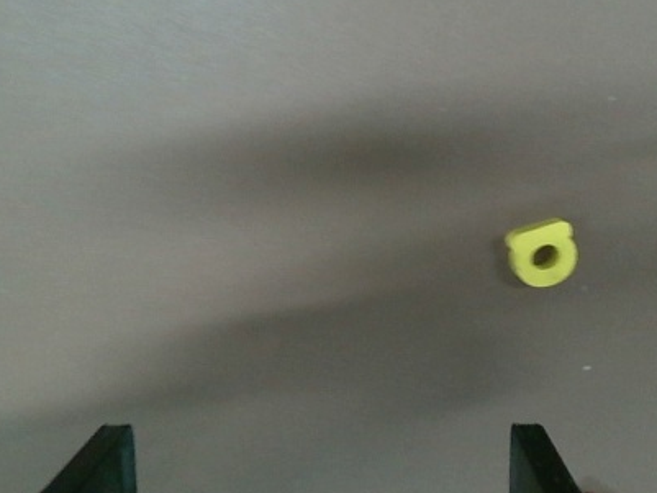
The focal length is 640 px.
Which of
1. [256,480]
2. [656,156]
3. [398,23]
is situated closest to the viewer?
[398,23]

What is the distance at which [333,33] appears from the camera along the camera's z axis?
8.73 inches

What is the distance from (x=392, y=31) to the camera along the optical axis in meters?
0.22

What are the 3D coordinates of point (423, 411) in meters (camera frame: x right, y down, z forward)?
(0.040, 0.069, 0.270)

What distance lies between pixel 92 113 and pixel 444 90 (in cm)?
12.6

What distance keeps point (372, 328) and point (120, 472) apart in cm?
12.7

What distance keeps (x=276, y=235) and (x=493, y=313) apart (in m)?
0.10

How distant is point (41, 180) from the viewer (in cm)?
22.8

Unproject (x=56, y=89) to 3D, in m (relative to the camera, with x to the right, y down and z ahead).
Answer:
(-0.093, -0.054, 0.219)

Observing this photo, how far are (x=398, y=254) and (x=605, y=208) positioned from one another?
0.09 m

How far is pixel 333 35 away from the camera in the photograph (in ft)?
0.73

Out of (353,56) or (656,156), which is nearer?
(353,56)

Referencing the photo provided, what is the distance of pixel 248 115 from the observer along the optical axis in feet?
0.75

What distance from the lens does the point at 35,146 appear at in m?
0.23

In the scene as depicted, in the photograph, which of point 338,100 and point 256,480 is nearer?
point 338,100

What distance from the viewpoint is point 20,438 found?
0.842ft

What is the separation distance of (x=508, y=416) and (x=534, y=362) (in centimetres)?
2.7

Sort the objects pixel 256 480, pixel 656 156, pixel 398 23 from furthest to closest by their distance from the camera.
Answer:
pixel 256 480 → pixel 656 156 → pixel 398 23

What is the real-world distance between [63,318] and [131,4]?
0.386 ft

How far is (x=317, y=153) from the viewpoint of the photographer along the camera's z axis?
9.21 inches

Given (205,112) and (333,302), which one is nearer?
(205,112)

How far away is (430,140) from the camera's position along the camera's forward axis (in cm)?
23.6

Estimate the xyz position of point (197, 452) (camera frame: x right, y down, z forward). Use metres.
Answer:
(-0.052, 0.083, 0.266)
